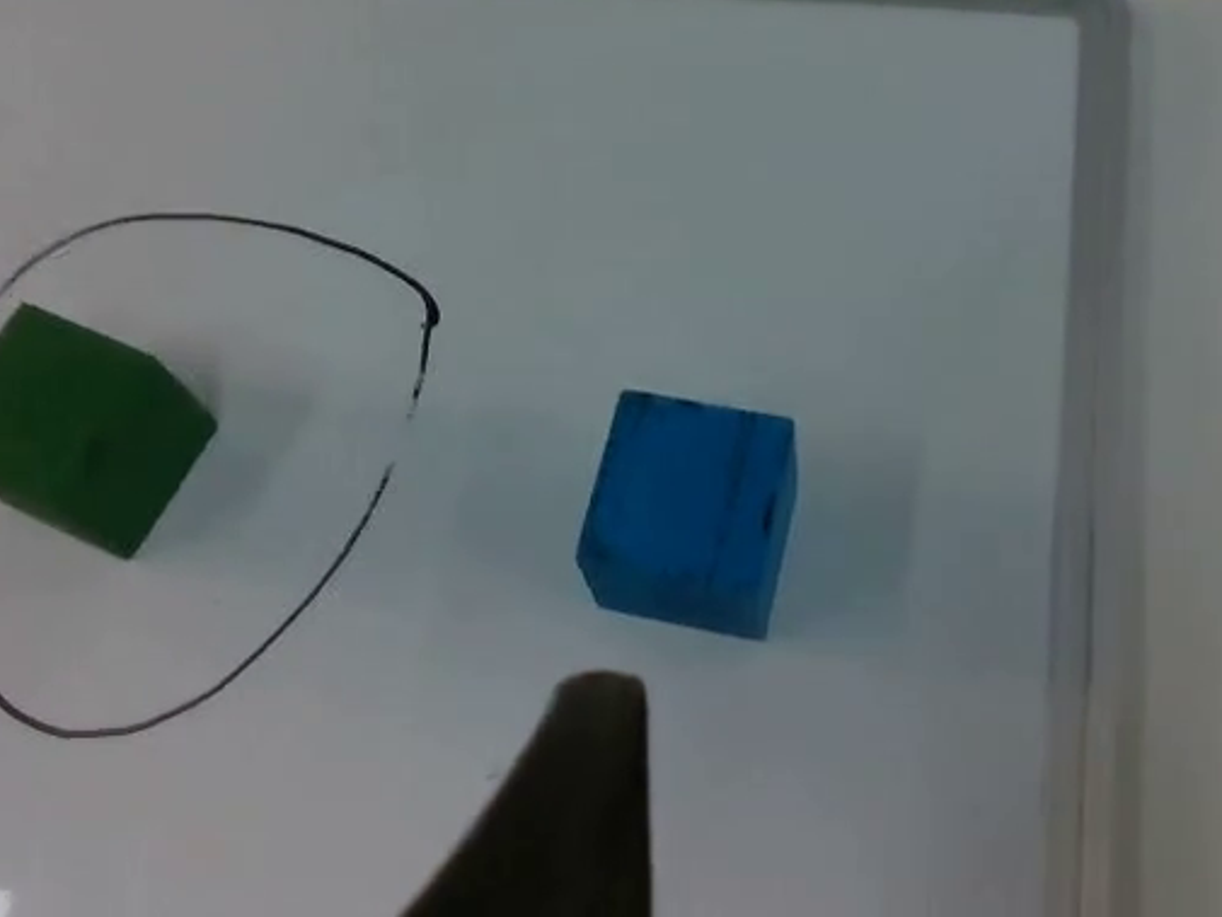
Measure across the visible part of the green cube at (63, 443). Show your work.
Actual size ≈ 5.2 cm
Endpoints: (21, 508), (127, 346)
Size in pixels = √((127 - 21)² + (508 - 346)²) = 194 px
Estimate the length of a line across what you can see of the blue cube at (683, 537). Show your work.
Actual size ≈ 6.2 cm
Endpoints: (666, 620), (712, 404)
Size in pixels = √((712 - 666)² + (620 - 404)²) = 221 px
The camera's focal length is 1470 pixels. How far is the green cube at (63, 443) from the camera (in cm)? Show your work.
Distance from the camera = focal length · actual size / size in pixels = 1470 · 5.2 / 194 = 39.4 cm
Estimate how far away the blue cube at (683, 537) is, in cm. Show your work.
Distance from the camera = focal length · actual size / size in pixels = 1470 · 6.2 / 221 = 41.2 cm
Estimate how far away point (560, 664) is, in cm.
41.4
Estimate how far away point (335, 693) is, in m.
0.417
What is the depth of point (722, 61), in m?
0.503
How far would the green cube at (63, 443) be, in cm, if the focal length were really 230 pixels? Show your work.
Distance from the camera = focal length · actual size / size in pixels = 230 · 5.2 / 194 = 6.2 cm
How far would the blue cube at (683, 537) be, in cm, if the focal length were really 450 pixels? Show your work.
Distance from the camera = focal length · actual size / size in pixels = 450 · 6.2 / 221 = 12.6 cm
